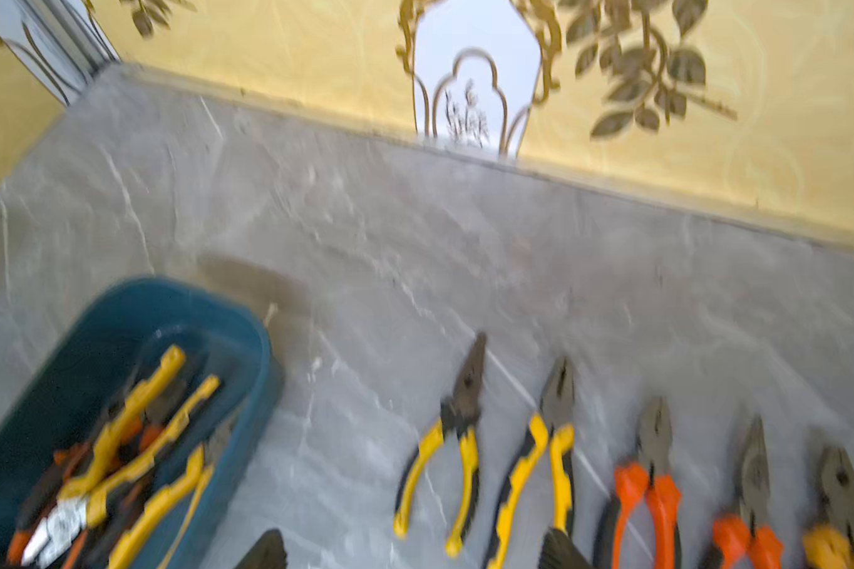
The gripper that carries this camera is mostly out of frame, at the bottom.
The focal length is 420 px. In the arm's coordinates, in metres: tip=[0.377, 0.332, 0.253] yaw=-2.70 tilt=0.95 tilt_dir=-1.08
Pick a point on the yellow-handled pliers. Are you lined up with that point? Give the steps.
Yellow-handled pliers: pixel (840, 549)
Going straight down, the gripper lands at: (429, 552)
Gap right in the picture ≈ 0.277 m
Gap up in the picture ≈ 0.003 m
Picture right, in the arm's axes = (cos(yaw), sin(yaw)) = (cos(-2.70), sin(-2.70)) = (-0.904, -0.427)
Picture up, in the arm's axes = (-sin(yaw), cos(yaw)) = (0.427, -0.904)
Move = gap right × picture right + gap up × picture up = 0.277 × (-0.904, -0.427) + 0.003 × (0.427, -0.904) = (-0.249, -0.121) m
Target = tip + move = (0.377, 0.332) + (-0.249, -0.121) = (0.128, 0.211) m
Distance to move = √((-0.249)² + (-0.121)²) = 0.277 m
Lined up (within 0.02 m)? 0.277 ≥ 0.02, so no
